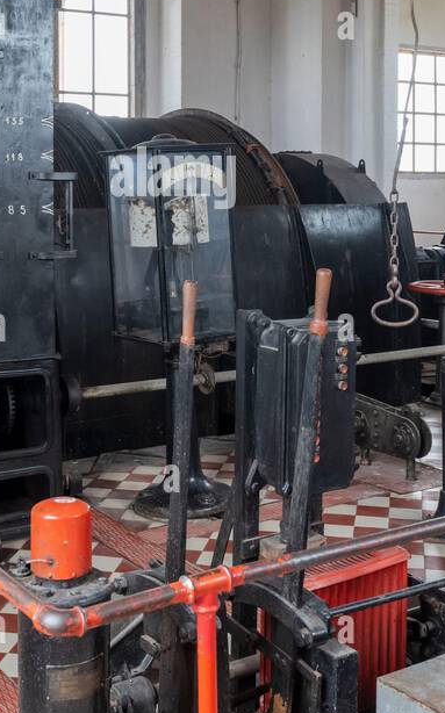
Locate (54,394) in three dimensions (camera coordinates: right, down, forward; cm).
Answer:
(-79, 17, 484)

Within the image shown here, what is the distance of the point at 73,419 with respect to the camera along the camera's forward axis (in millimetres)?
6131

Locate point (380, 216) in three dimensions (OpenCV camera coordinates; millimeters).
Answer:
(1125, -1005, 7375)

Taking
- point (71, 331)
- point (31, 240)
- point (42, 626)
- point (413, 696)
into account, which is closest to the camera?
point (42, 626)

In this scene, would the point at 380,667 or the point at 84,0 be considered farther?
the point at 84,0

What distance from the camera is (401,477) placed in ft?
19.7

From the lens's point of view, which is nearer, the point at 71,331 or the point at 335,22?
the point at 71,331

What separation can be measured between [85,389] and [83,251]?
3.07 feet

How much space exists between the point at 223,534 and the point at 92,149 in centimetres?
408

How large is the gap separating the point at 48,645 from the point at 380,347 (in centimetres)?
577

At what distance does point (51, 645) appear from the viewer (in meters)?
1.94

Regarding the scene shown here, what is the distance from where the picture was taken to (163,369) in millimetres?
5866

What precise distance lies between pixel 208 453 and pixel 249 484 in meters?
3.84

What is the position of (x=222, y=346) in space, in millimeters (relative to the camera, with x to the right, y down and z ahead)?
(-2, -56, 5126)

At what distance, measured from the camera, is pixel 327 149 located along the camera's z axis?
12.8 m

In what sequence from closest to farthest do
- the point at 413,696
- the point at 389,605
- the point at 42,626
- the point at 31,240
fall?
the point at 42,626
the point at 413,696
the point at 389,605
the point at 31,240

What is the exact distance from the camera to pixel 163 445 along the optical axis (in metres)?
6.65

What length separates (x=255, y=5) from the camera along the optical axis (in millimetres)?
13156

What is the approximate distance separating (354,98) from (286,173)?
211 inches

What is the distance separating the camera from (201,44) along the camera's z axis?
1275 cm

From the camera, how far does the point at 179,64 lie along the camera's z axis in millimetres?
12655

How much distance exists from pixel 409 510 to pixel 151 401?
1.79 metres

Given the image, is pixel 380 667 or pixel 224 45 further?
pixel 224 45
